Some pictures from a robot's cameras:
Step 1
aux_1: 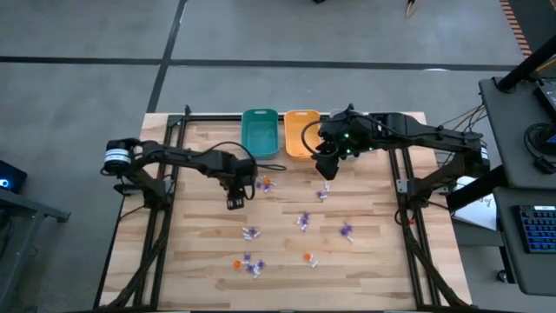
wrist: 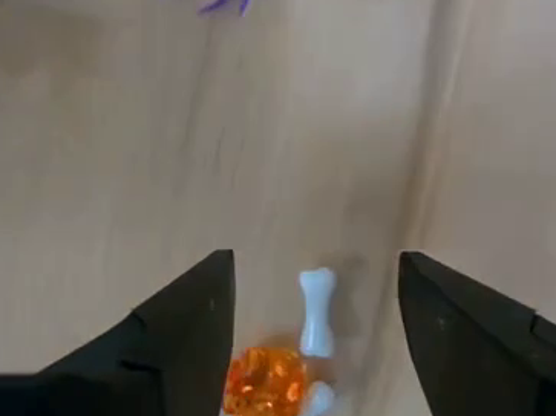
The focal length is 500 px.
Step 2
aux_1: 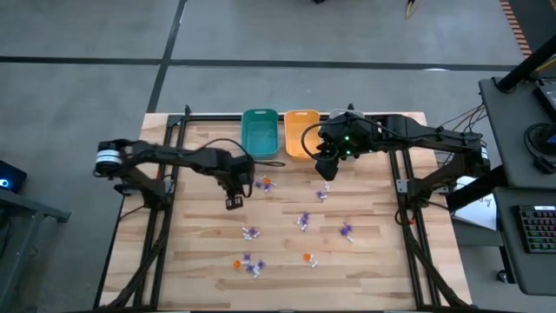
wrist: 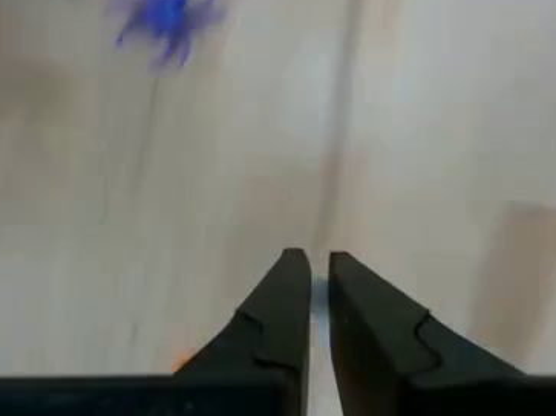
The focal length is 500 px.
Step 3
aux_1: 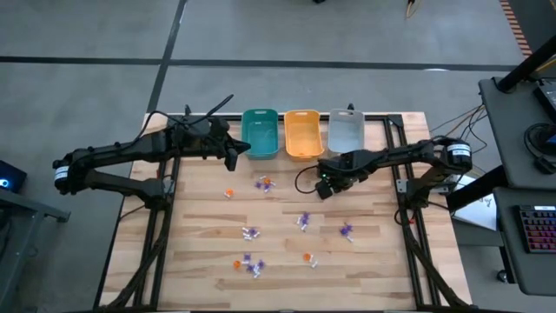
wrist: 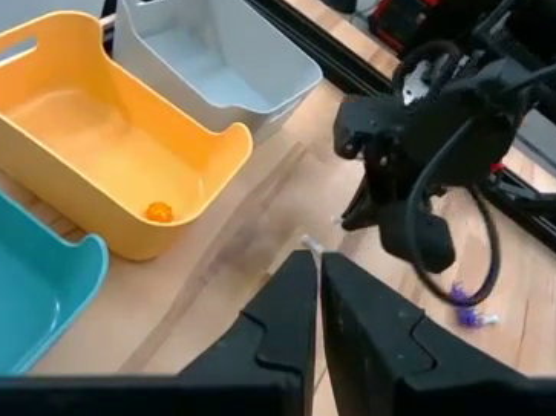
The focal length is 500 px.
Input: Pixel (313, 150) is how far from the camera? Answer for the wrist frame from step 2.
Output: Approx. 15.4 centimetres.
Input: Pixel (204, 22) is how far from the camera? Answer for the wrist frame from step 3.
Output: Approx. 57.5 centimetres.
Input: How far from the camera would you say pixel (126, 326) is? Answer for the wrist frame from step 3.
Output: Approx. 36.4 centimetres.
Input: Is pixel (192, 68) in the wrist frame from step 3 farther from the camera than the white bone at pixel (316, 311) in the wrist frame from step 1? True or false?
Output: True.
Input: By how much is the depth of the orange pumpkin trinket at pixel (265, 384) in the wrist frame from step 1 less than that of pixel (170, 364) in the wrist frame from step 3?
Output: 22.6 centimetres.
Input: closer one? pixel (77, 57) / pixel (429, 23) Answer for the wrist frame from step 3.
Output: Pixel (77, 57).
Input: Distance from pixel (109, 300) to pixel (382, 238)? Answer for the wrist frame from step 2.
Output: Approx. 8.8 centimetres.
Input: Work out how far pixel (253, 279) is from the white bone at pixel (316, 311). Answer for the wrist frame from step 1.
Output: Approx. 1.9 centimetres.
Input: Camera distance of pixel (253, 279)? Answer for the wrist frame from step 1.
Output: Approx. 13.5 centimetres.
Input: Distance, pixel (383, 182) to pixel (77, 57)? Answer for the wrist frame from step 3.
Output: Approx. 29.1 centimetres.
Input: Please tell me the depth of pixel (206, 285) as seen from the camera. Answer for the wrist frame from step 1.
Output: Approx. 8.6 centimetres.
